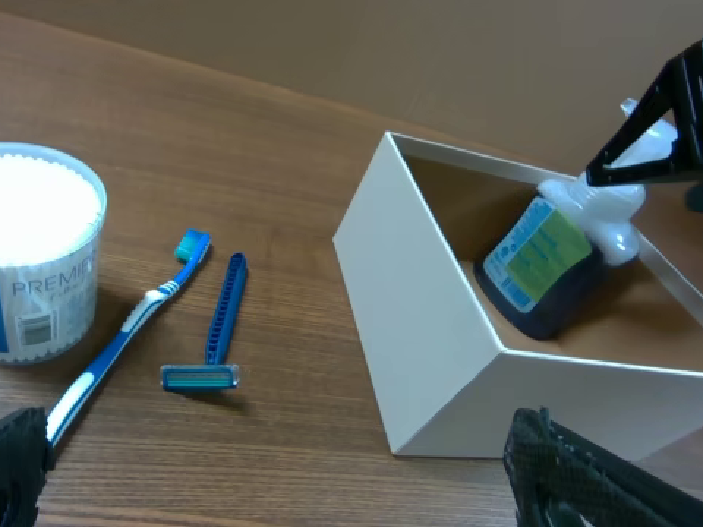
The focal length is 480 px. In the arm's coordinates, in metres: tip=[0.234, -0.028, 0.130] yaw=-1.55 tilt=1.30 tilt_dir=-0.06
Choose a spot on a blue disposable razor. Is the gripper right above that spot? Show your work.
Blue disposable razor: pixel (213, 375)
Going straight down, the gripper lands: below the picture
Error right in the picture ≈ 0.002 m
Error up in the picture ≈ 0.099 m
Picture right, in the arm's axes = (cos(yaw), sin(yaw)) = (cos(-1.55), sin(-1.55)) = (0.021, -1.000)
Picture up, in the arm's axes = (-sin(yaw), cos(yaw)) = (1.000, 0.021)
Move = error right × picture right + error up × picture up = 0.002 × (0.021, -1.000) + 0.099 × (1.000, 0.021) = (0.099, 0.000) m
Target = tip + move = (0.234, -0.028) + (0.099, 0.000) = (0.333, -0.028) m
Length of the move = √(0.099² + 0.000²) = 0.099 m
Lined up (within 0.02 m)? 0.099 ≥ 0.02, so no
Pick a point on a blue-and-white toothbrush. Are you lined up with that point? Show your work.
Blue-and-white toothbrush: pixel (196, 240)
Going straight down, the gripper lands: below the picture
Error right in the picture ≈ -0.022 m
Error up in the picture ≈ 0.209 m
Picture right, in the arm's axes = (cos(yaw), sin(yaw)) = (cos(-1.55), sin(-1.55)) = (0.021, -1.000)
Picture up, in the arm's axes = (-sin(yaw), cos(yaw)) = (1.000, 0.021)
Move = error right × picture right + error up × picture up = -0.022 × (0.021, -1.000) + 0.209 × (1.000, 0.021) = (0.209, 0.026) m
Target = tip + move = (0.234, -0.028) + (0.209, 0.026) = (0.443, -0.002) m
Length of the move = √(0.209² + 0.026²) = 0.211 m
Lined up (within 0.02 m)? 0.211 ≥ 0.02, so no
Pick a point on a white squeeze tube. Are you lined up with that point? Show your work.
White squeeze tube: pixel (599, 207)
Going straight down, the gripper lands: below the picture
Error right in the picture ≈ 0.235 m
Error up in the picture ≈ 0.217 m
Picture right, in the arm's axes = (cos(yaw), sin(yaw)) = (cos(-1.55), sin(-1.55)) = (0.021, -1.000)
Picture up, in the arm's axes = (-sin(yaw), cos(yaw)) = (1.000, 0.021)
Move = error right × picture right + error up × picture up = 0.235 × (0.021, -1.000) + 0.217 × (1.000, 0.021) = (0.222, -0.230) m
Target = tip + move = (0.234, -0.028) + (0.222, -0.230) = (0.456, -0.258) m
Length of the move = √(0.222² + (-0.230)²) = 0.320 m
Lined up (within 0.02 m)? 0.320 ≥ 0.02, so no
